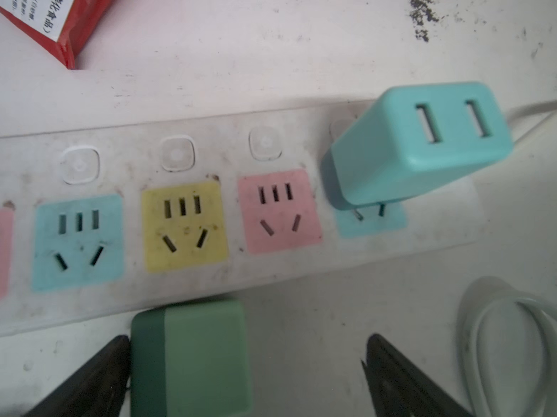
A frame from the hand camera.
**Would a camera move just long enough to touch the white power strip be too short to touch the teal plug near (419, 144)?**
no

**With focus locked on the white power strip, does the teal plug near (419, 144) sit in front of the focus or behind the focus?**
in front of the focus

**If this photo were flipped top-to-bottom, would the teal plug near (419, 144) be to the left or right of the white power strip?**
right

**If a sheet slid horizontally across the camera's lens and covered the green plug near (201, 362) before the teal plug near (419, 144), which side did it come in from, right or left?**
left

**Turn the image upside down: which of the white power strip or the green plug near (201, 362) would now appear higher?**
the green plug

